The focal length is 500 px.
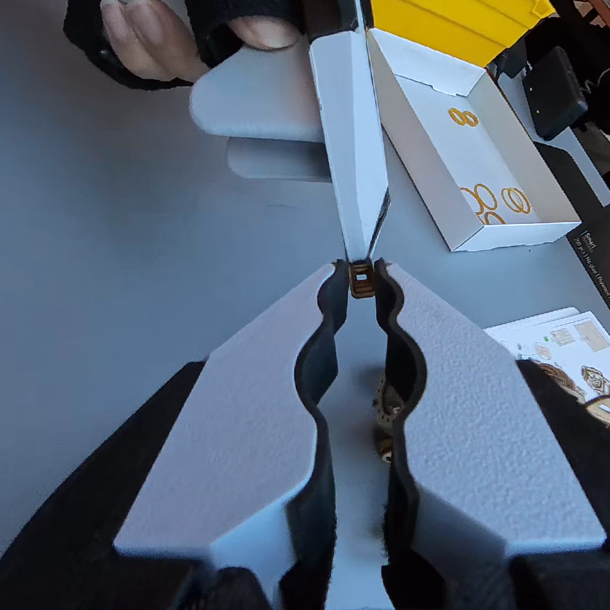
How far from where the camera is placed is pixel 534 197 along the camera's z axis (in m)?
0.455

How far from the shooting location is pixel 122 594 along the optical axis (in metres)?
0.062

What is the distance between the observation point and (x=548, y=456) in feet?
0.233

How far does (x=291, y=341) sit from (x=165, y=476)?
0.036 meters

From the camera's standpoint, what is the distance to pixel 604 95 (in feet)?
5.349

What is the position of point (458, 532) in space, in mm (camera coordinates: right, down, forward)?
(21, 31, 64)

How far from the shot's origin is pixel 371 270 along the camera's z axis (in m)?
0.150

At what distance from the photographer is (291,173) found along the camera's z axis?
0.183 metres

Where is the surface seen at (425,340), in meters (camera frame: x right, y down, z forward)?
(0.025, 0.007, 0.098)

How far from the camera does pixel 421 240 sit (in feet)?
1.100

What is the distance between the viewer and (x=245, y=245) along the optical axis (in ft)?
0.837

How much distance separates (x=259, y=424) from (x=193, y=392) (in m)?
0.016

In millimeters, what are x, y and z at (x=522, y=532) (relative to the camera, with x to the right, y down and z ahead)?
(29, 30, 62)

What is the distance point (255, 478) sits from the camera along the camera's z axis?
74 millimetres
